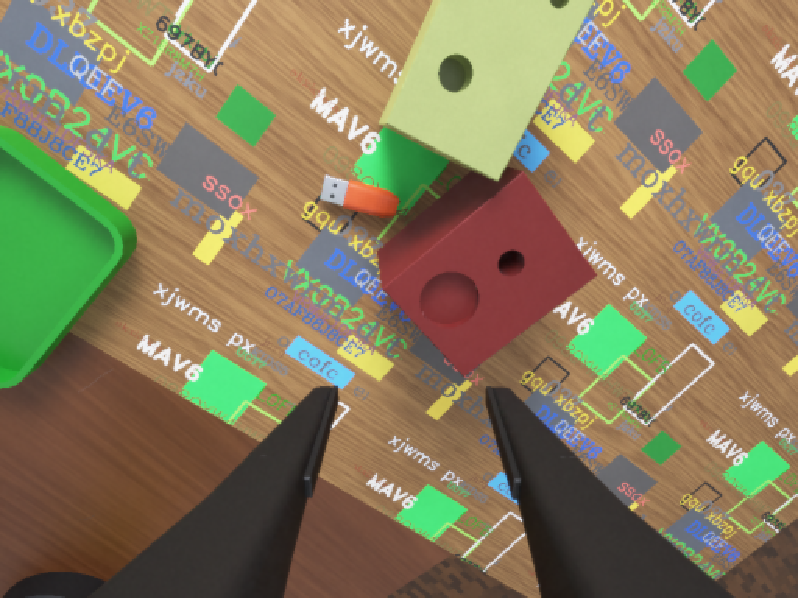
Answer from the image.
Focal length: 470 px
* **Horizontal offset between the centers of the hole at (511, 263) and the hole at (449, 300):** 1.2 inches
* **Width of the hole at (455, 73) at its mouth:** 0.5 inches
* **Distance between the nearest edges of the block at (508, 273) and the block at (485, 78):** 0.2 inches
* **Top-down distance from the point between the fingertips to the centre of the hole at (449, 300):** 0.9 inches
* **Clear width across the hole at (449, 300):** 1.0 inches
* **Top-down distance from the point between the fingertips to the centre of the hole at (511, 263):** 2.0 inches
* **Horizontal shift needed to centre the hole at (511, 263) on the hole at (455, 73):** 3.0 inches
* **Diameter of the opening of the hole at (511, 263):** 0.4 inches
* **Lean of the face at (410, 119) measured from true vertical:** 90 deg
